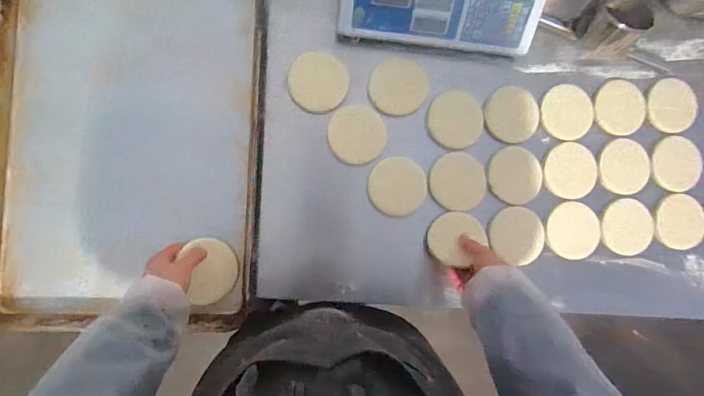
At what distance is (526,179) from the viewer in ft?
2.388

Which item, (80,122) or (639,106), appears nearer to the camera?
(80,122)

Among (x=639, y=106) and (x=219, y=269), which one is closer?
(x=219, y=269)

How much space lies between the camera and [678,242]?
2.490 ft

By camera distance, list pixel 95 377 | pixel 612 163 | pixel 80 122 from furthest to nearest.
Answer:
pixel 612 163 > pixel 80 122 > pixel 95 377

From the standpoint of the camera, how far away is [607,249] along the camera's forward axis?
29.14 inches

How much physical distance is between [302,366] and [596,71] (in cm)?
72.8

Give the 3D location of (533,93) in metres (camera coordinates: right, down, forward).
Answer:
(0.327, -0.189, 0.735)

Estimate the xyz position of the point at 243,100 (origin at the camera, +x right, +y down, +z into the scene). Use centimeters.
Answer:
(-18.9, -17.0, 71.4)

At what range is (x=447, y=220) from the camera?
721 mm

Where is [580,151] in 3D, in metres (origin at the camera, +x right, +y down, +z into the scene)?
(0.406, -0.084, 0.729)

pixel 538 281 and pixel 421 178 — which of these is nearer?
pixel 421 178

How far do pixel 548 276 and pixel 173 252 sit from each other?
2.195ft

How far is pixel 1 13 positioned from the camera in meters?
0.626

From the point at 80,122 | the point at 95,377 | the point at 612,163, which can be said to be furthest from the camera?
the point at 612,163

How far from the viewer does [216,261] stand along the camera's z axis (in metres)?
0.668

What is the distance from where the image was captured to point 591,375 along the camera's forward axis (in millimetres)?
450

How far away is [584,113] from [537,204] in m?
0.195

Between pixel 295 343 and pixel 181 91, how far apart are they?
466 millimetres

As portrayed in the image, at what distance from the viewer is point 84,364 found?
1.385ft

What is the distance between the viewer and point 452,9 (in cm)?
67.0

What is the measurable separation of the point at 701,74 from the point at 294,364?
0.923 metres

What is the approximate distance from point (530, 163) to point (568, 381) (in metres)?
0.396
